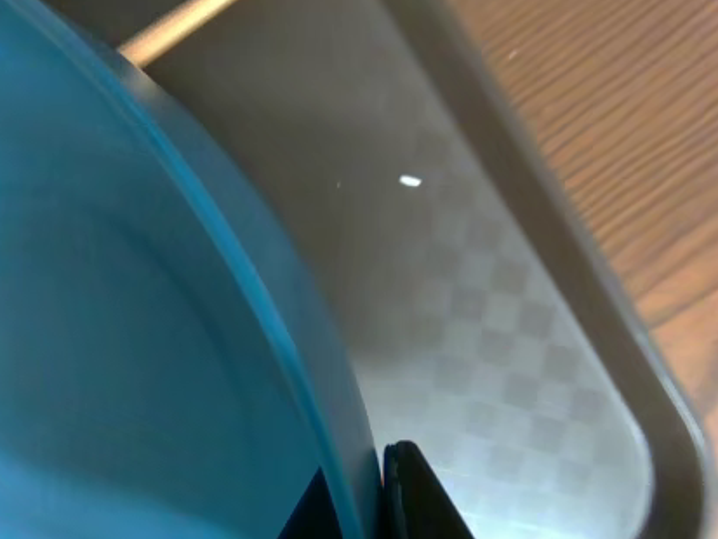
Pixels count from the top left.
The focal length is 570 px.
**Question:** distance camera point (489, 529)
A. 0.11 meters B. 0.31 meters C. 0.19 meters D. 0.07 meters
**Answer:** C. 0.19 meters

**Question:** What distance separates point (534, 291) from the camera?
A. 0.20 meters B. 0.12 meters
**Answer:** A. 0.20 meters

**Question:** From the camera, how far is point (687, 508)?
A. 0.42 meters B. 0.20 meters
**Answer:** B. 0.20 meters

**Question:** Camera distance of point (143, 510)?
A. 0.13 meters B. 0.06 meters
**Answer:** A. 0.13 meters

**Question:** Give the 3D distance separating point (687, 508) and point (534, 291).
A. 0.15 meters B. 0.09 meters
**Answer:** B. 0.09 meters

**Question:** Checking: how far is point (489, 529) from point (475, 77)?
A. 0.05 meters B. 0.03 meters C. 0.09 meters D. 0.16 meters
**Answer:** D. 0.16 meters

